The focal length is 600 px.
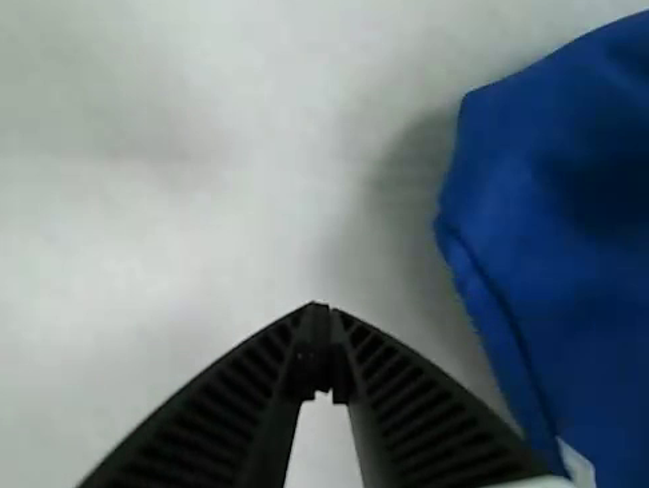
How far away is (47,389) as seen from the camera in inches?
7.58

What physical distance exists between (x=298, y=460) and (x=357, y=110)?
11.5 centimetres

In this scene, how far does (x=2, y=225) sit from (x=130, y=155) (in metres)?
0.042

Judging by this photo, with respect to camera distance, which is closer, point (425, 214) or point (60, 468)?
point (425, 214)

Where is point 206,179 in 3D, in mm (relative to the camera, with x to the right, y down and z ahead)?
(-33, -18, 173)

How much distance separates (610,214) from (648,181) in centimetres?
1.3

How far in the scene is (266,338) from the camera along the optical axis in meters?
0.119

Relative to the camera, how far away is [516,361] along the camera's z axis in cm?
17.3

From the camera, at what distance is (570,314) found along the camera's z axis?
0.174m

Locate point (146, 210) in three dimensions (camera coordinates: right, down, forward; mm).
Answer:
(-51, -10, 176)

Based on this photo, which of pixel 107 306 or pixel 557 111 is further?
pixel 107 306

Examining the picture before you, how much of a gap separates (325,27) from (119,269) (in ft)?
0.298

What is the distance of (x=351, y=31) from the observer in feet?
0.529

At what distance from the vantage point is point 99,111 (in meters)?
0.167

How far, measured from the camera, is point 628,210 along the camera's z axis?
166mm

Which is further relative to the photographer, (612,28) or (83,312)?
(83,312)

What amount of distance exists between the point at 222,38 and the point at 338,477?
142 mm

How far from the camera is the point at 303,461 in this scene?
0.660 feet

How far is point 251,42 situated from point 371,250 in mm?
67

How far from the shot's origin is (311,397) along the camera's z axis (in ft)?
0.405

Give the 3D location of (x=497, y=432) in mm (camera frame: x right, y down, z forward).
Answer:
(26, 29, 91)
